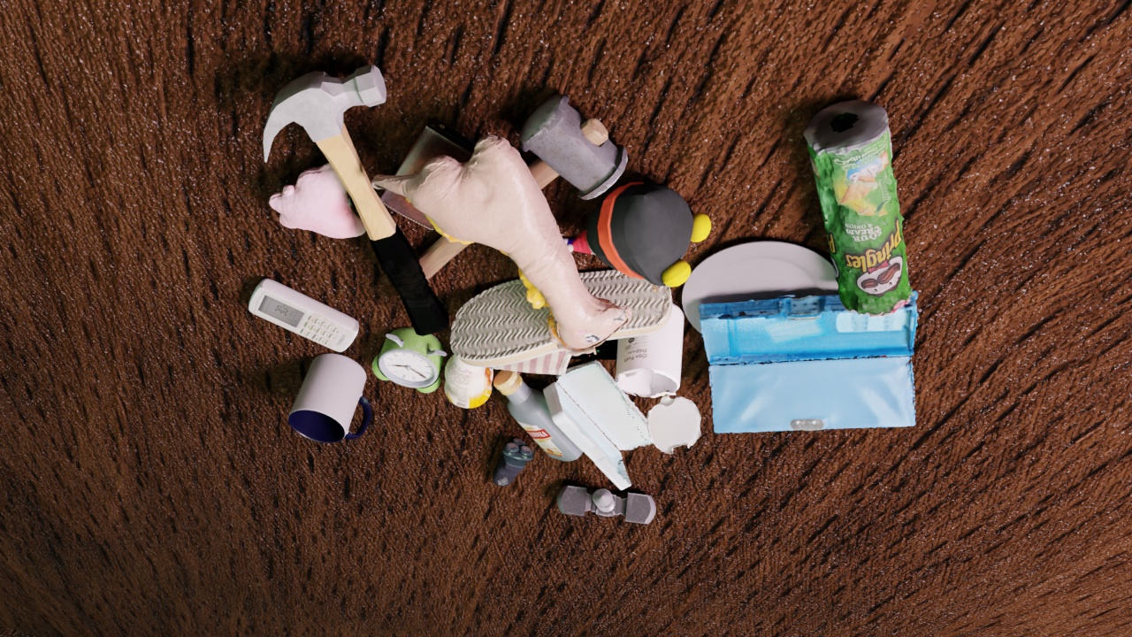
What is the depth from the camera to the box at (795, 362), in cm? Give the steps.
Edges: (707, 358), (913, 352)
Physical size parallel to the image plane ≈ 23.6 cm
Size in the image = √((913 - 707)² + (358 - 352)²) = 206 px
Focal length ≈ 810 px
Depth = focal length × physical size / size in the image = 810 × 23.6 / 206 = 92.8 cm
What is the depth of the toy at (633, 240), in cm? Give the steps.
Edges: (589, 220), (691, 270)
Physical size parallel to the image plane ≈ 11.5 cm
Size in the image = √((691 - 589)² + (270 - 220)²) = 114 px
Depth = focal length × physical size / size in the image = 810 × 11.5 / 114 = 81.7 cm
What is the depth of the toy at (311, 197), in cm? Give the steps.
Edges: (306, 170), (346, 238)
Physical size parallel to the image plane ≈ 8.6 cm
Size in the image = √((346 - 306)² + (238 - 170)²) = 79 px
Depth = focal length × physical size / size in the image = 810 × 8.6 / 79 = 88.2 cm
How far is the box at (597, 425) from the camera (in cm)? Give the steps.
Edges: (543, 391), (630, 480)
Physical size parallel to the image plane ≈ 16.9 cm
Size in the image = √((630 - 543)² + (480 - 391)²) = 124 px
Depth = focal length × physical size / size in the image = 810 × 16.9 / 124 = 110.4 cm
